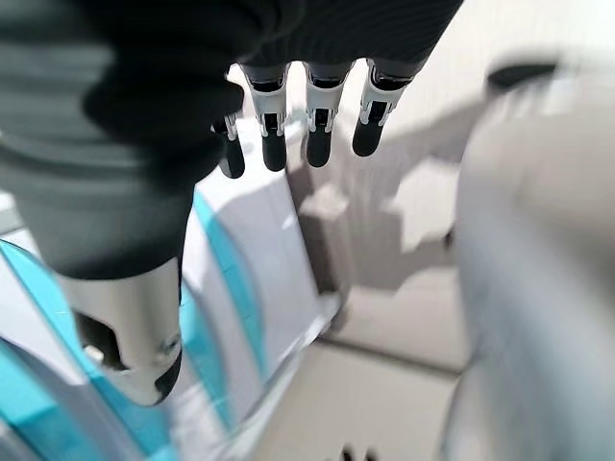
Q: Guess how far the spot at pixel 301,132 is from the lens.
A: ~697 millimeters.
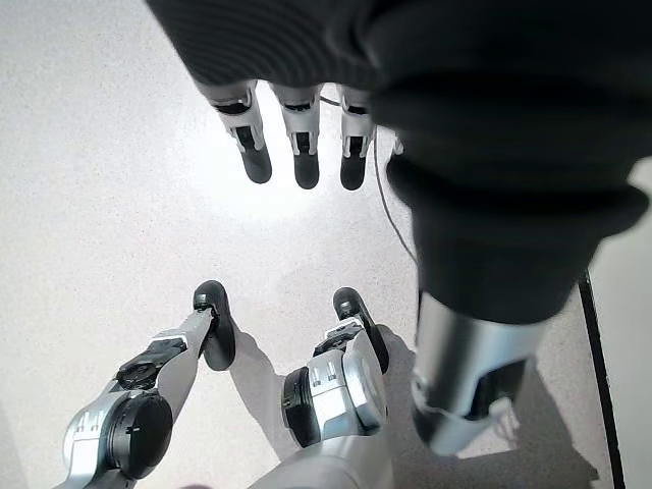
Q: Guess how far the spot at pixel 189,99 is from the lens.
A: ~695 millimeters.
